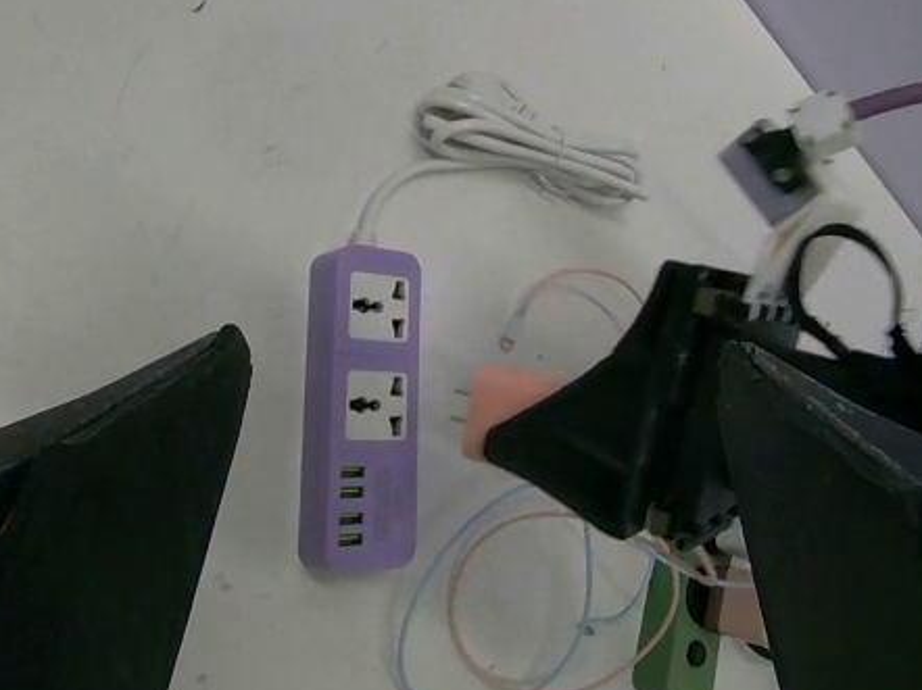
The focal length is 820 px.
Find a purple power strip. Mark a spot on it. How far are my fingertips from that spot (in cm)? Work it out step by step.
Where the fingertips would meet: pixel (481, 357), depth ≈ 14.9 cm
Purple power strip: pixel (361, 359), depth ≈ 40.4 cm
Ahead = object depth - fingertip depth = 40.4 - 14.9 = 25.5 cm
Right of the fingertips ≈ -6.9 cm
Down from the fingertips ≈ 3.2 cm
Total distance = √(ahead² + right² + down²) = √(25.5² + (-6.9)² + 3.2²) = 26.6 cm
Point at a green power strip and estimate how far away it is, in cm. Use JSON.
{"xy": [676, 672], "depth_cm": 50.1}
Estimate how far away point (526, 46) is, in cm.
55.6
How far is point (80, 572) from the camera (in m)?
0.093
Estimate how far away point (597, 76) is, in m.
0.595
